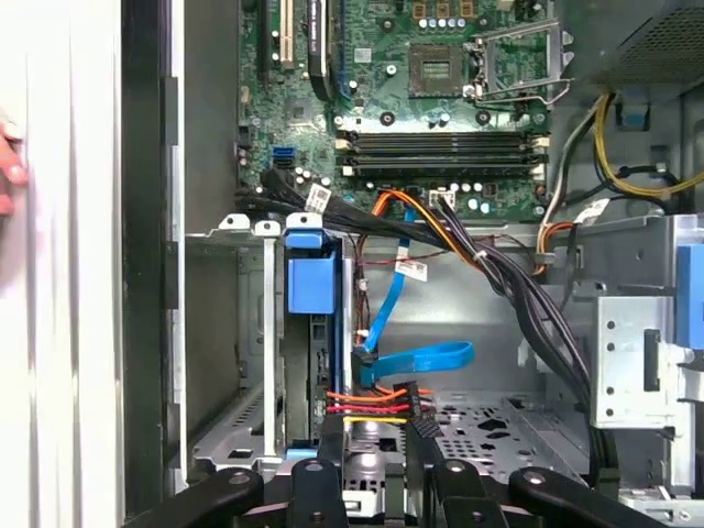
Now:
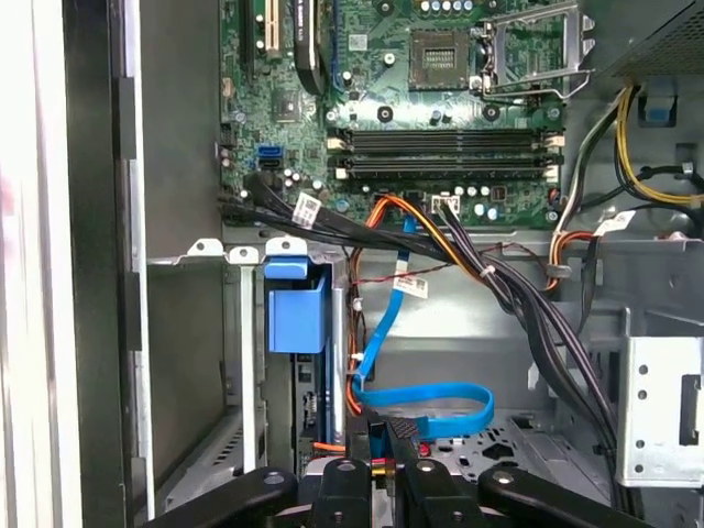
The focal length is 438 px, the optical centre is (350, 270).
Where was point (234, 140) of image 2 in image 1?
[251, 141]
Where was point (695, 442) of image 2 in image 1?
[657, 389]
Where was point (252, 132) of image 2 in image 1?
[267, 135]
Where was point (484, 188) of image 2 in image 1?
[477, 185]
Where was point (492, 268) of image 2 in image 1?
[484, 253]
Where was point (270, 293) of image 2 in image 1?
[289, 261]
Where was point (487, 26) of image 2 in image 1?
[479, 41]
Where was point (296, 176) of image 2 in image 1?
[307, 174]
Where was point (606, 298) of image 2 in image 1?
[586, 279]
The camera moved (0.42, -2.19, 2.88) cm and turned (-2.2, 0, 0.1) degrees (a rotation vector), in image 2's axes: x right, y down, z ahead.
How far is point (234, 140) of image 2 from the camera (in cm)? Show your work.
Match in image 1: (251, 141)
Lens distortion: small
Without the rotation = (251, 141) rotated by (2.2, 0, -0.1) degrees = (250, 123)
Parallax in y = 123 - 140 = -17 px
Pixels from centre = 123 - 270 = -147 px
Depth = (focal length · move down - pixels from centre · move ahead) / parallax = (438 · (-2.19) - (-147) · 2.88) / (-17) = (-959.22 - (-423.36)) / (-17) = -535.86 / (-17) = 31.5 cm
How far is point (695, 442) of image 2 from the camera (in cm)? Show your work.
Match in image 1: (657, 389)
Lens distortion: small
Without the rotation = (657, 389) rotated by (2.2, 0, -0.1) degrees = (654, 371)
Parallax in y = 371 - 442 = -71 px
Pixels from centre = 371 - 270 = 101 px
Depth = (focal length · move down - pixels from centre · move ahead) / parallax = (438 · (-2.19) - 101 · 2.88) / (-71) = (-959.22 - 290.88) / (-71) = -1250.1 / (-71) = 17.6 cm
